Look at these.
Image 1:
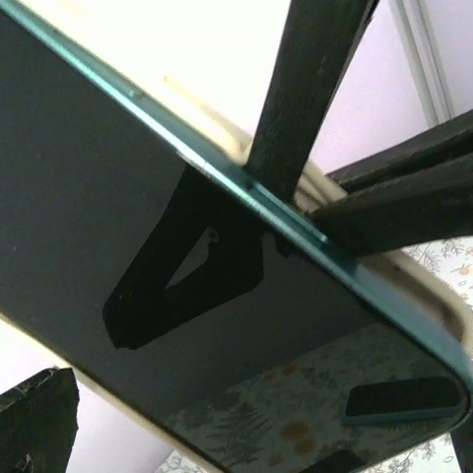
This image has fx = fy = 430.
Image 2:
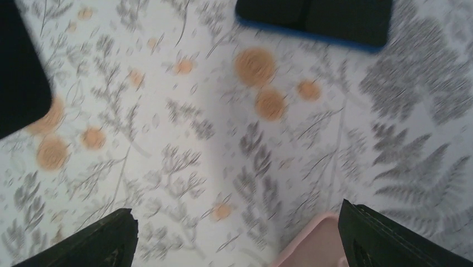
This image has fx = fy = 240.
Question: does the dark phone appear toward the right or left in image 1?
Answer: Right

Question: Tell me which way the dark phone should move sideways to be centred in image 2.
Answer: Left

